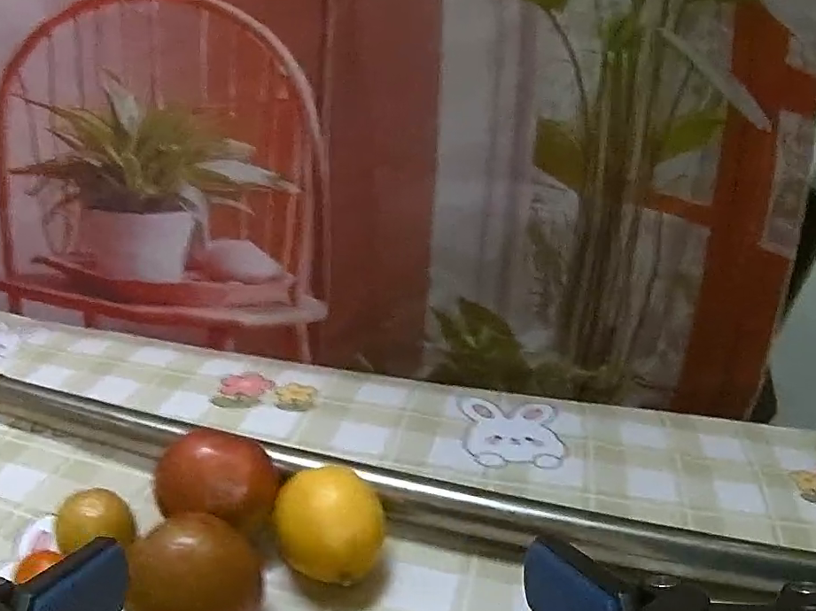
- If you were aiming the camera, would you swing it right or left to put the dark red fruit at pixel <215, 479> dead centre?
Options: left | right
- left
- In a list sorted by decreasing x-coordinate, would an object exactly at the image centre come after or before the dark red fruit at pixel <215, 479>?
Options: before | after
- before
